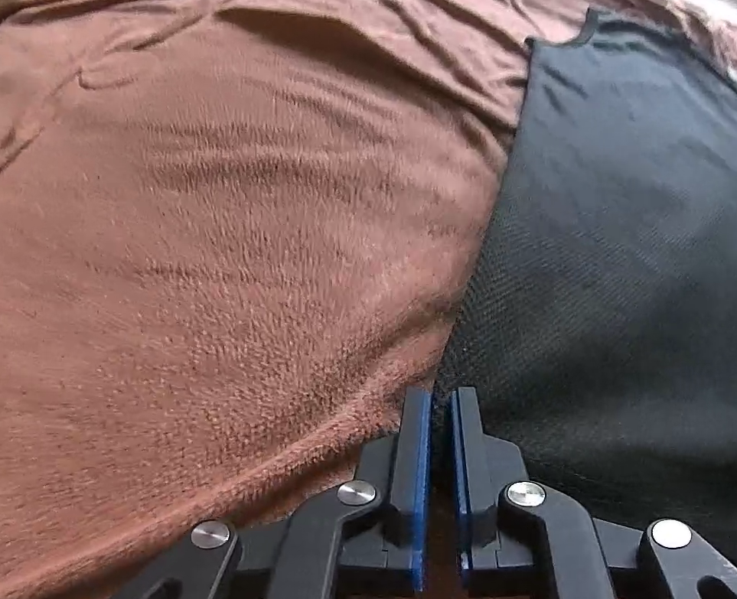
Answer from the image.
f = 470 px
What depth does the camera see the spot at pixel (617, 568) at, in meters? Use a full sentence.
In this image, the depth of the spot at pixel (617, 568) is roughly 0.060 meters.

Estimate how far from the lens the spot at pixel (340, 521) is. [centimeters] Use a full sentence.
From the viewpoint of this photo, the spot at pixel (340, 521) is 7.4 centimeters away.

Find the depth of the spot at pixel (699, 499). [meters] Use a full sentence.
The spot at pixel (699, 499) sits 0.122 meters from the camera.

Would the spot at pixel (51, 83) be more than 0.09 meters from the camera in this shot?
Yes.

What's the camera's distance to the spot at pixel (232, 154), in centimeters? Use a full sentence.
Relative to the camera, the spot at pixel (232, 154) sits at a depth of 19.7 centimeters.

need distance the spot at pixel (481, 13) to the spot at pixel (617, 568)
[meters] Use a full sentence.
A straight line from the spot at pixel (481, 13) to the spot at pixel (617, 568) would be 0.407 meters long.

